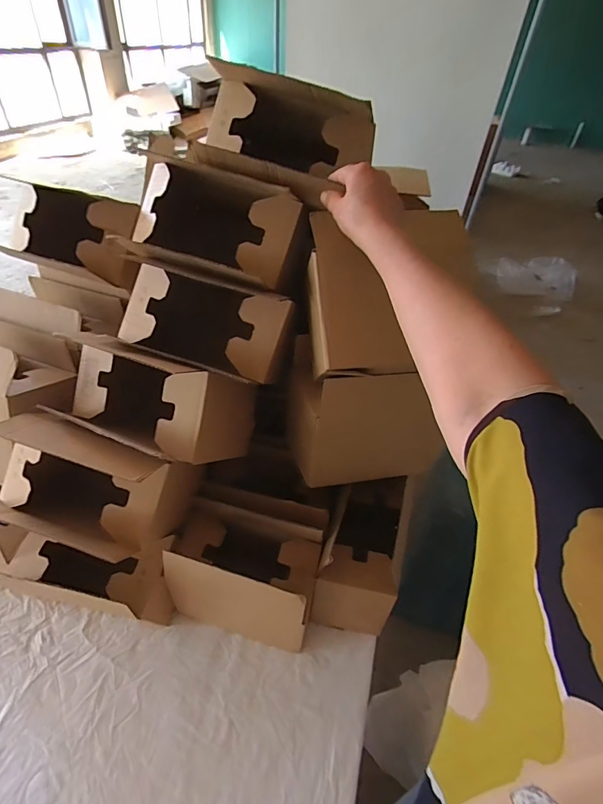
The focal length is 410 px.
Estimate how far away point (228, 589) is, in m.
0.631
